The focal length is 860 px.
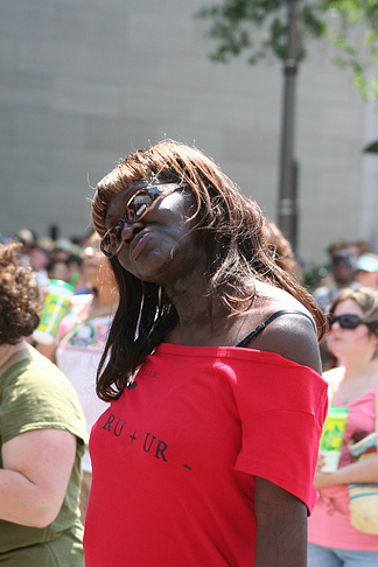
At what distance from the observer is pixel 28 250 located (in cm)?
1176

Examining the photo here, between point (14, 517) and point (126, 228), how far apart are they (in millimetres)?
1155

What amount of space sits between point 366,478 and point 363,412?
11.9 inches

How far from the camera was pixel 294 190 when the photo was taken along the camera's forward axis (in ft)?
29.6

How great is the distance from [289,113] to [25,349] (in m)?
6.66

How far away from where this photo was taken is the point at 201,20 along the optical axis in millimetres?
18636

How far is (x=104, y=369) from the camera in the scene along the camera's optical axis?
6.88 feet

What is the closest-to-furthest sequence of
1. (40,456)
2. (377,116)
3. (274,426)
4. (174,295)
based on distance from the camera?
(274,426)
(174,295)
(40,456)
(377,116)

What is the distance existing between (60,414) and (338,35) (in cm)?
1234

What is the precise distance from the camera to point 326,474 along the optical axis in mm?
3546

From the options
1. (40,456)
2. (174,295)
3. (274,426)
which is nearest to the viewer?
(274,426)

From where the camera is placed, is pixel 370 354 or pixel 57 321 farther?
pixel 57 321

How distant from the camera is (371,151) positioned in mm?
14088

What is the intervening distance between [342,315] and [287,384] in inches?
89.7

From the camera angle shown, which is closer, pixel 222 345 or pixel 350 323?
pixel 222 345

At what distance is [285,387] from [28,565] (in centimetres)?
142

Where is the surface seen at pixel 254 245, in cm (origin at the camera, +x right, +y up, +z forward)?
(15, 9, 195)

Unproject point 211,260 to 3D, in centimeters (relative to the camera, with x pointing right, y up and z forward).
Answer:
(5, 5, 190)

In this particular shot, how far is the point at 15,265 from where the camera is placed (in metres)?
3.03

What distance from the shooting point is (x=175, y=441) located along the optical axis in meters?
1.70

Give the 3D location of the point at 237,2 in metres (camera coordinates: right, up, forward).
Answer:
(0.75, 4.34, 13.23)

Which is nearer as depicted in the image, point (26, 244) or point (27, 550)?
point (27, 550)

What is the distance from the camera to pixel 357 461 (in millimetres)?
3607
